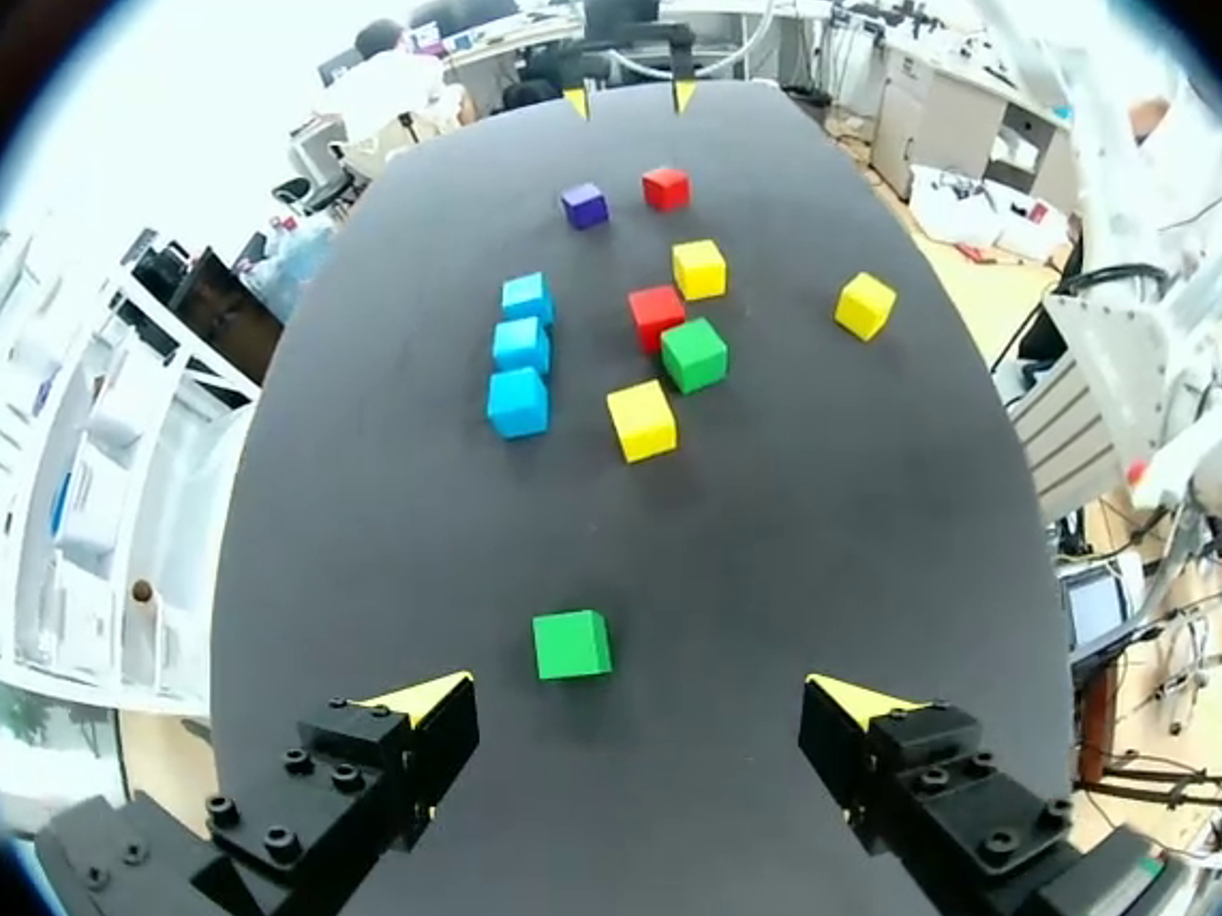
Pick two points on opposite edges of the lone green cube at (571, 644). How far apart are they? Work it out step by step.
Actual size ≈ 3.1 cm
Edges: (568, 613), (576, 677)
Size in pixels = √((576 - 568)² + (677 - 613)²) = 64 px
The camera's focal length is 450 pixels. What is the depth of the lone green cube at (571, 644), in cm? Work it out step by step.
Depth = focal length × actual size / size in pixels = 450 × 3.1 / 64 = 21.8 cm
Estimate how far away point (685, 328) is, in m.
0.259
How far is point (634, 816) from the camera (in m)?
0.203
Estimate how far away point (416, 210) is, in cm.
42.0
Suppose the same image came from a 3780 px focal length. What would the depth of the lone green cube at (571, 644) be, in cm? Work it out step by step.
Depth = focal length × actual size / size in pixels = 3780 × 3.1 / 64 = 183.1 cm
